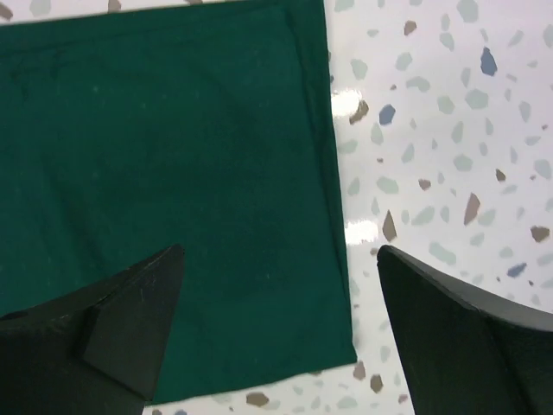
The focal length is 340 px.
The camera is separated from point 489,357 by 7 cm.
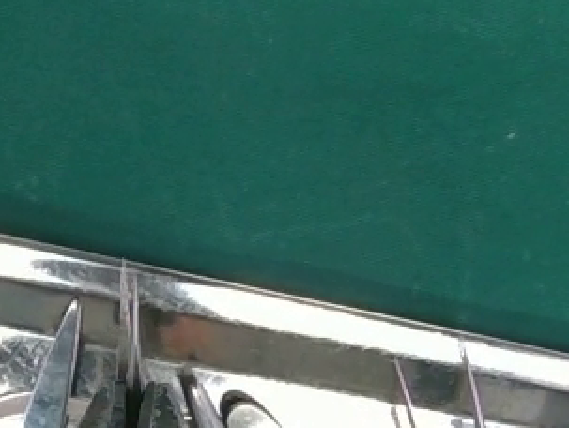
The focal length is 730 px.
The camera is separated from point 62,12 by 15 cm.
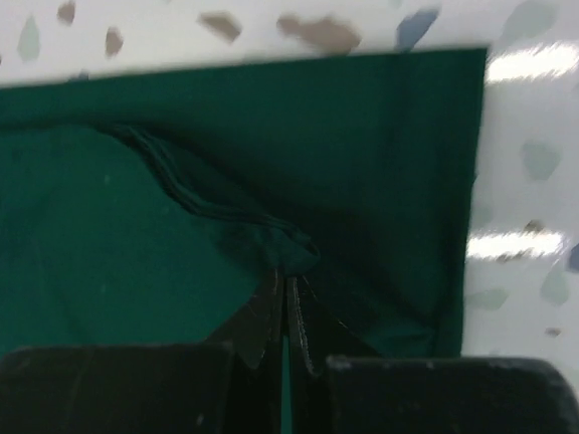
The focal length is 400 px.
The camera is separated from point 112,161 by 18 cm.
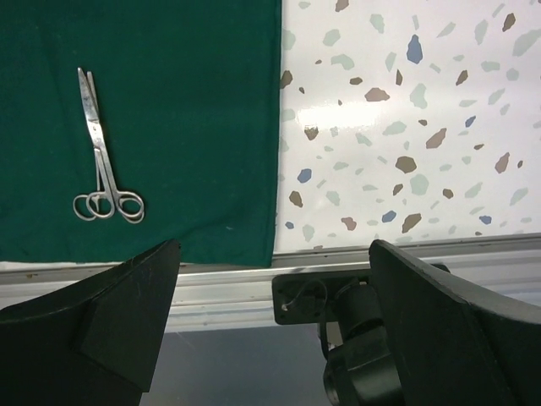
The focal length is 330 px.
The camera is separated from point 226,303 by 39 cm.
